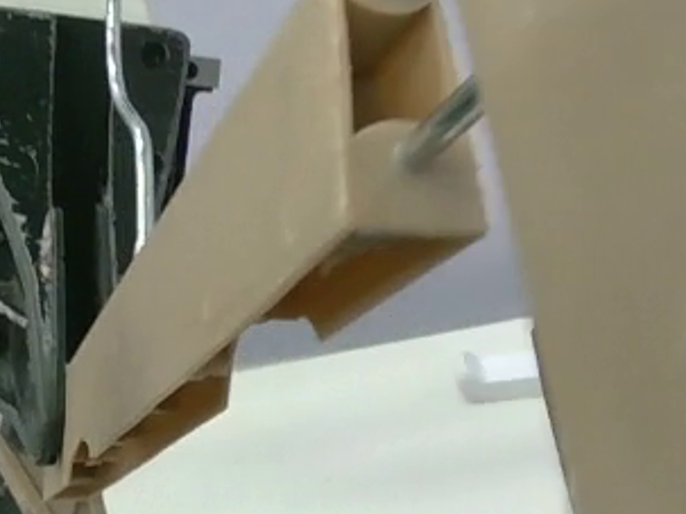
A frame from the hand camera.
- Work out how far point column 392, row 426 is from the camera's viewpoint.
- Around 29.8 in.
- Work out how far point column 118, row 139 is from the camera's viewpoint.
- Around 10.2 in.
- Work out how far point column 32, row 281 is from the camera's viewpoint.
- Around 9.0 in.
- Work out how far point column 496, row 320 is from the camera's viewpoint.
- Around 35.5 in.
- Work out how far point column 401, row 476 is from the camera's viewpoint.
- Around 28.0 in.
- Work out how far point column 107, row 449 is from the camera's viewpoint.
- Around 7.8 in.
